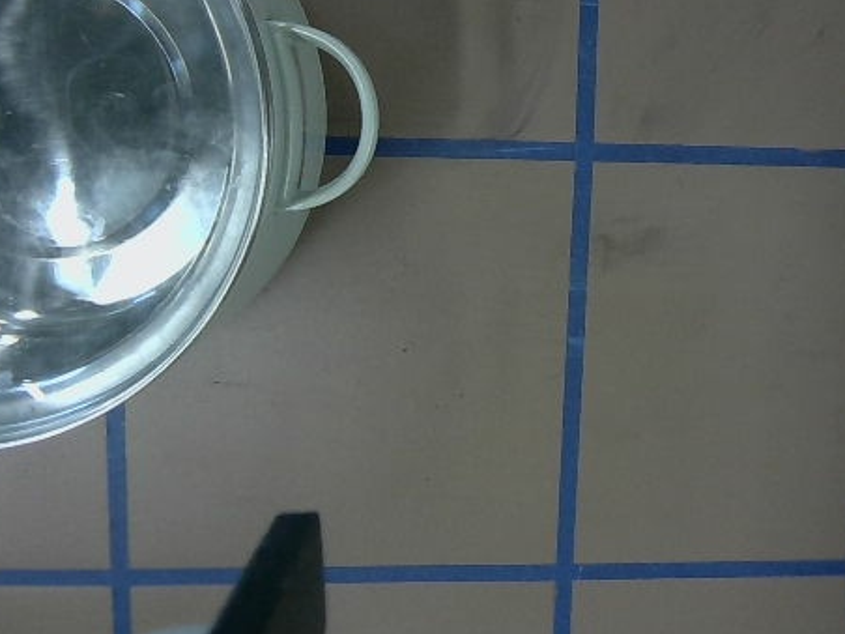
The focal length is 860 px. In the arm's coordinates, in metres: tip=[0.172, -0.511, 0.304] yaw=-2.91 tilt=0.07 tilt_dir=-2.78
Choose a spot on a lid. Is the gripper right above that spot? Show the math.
Lid: pixel (88, 96)
Spot straight below the gripper: (499, 267)
Error right in the image ≈ -0.170 m
Error up in the image ≈ 0.088 m
Image right, in the arm's axes = (cos(yaw), sin(yaw)) = (cos(-2.91), sin(-2.91)) = (-0.973, -0.230)
Image up, in the arm's axes = (-sin(yaw), cos(yaw)) = (0.230, -0.973)
Move = error right × image right + error up × image up = -0.170 × (-0.973, -0.230) + 0.088 × (0.230, -0.973) = (0.186, -0.047) m
Target = tip + move = (0.172, -0.511) + (0.186, -0.047) = (0.358, -0.558) m
Distance to move = √(0.186² + (-0.047)²) = 0.192 m
Lined up (within 0.02 m)? 0.192 ≥ 0.02, so no
